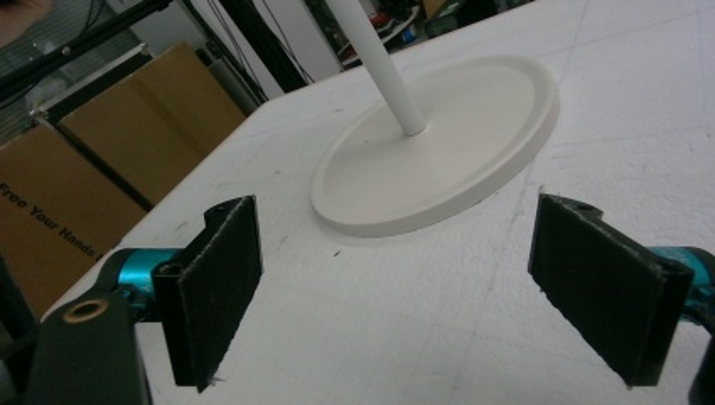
Say the depth of the spot at column 408, row 365.
[A] 163 millimeters
[B] 310 millimeters
A

Can you tell how far the spot at column 107, row 110 is from the camera?
[A] 504 millimeters
[B] 756 millimeters
[C] 1703 millimeters
[D] 1135 millimeters
C

Going by depth from the camera, is the spot at column 59, row 80 the nearer one relative to the spot at column 505, row 205?
[A] No
[B] Yes
A

Depth check: which is nearer the camera, the spot at column 498, row 36 or the spot at column 233, row 59?
[A] the spot at column 498, row 36
[B] the spot at column 233, row 59
A

How far into the scene is the spot at column 466, row 41, counting from the camera?
[A] 628 millimeters
[B] 255 millimeters
[C] 400 millimeters
C

Straight-line distance, the spot at column 233, row 59 to the spot at column 408, row 365?
[A] 1497 millimeters
[B] 696 millimeters
[C] 3217 millimeters
[D] 6914 millimeters
A

